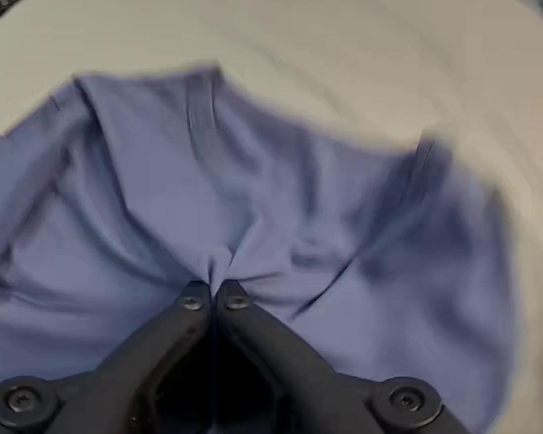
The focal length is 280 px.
Input: What's the distance to point (65, 206) from the camera position in inches? Tell me briefly.
Output: Looks like 5.2 inches.
Input: What's the distance to point (268, 228) from the camera position in inches? Tell me briefly.
Output: Looks like 5.7 inches.
Input: What's the distance to point (229, 67) from the camera position in inches? Tell me briefly.
Output: Looks like 8.7 inches.
Input: What's the distance to point (260, 20) from the camera position in inches? Tell me briefly.
Output: Looks like 10.2 inches.
Input: What's the distance to point (191, 0) from the camera position in inches? Tell me briefly.
Output: Looks like 10.8 inches.
Input: What's the distance to point (149, 274) from the camera position in inches? Tell me briefly.
Output: Looks like 5.1 inches.
